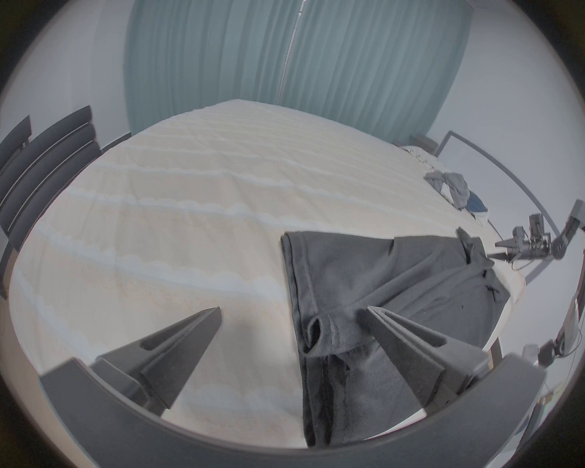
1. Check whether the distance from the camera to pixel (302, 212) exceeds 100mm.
yes
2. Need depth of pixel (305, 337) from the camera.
95mm
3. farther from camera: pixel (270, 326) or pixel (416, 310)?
pixel (416, 310)
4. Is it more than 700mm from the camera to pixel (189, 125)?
no
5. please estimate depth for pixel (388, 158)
606mm
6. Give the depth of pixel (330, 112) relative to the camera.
1210mm
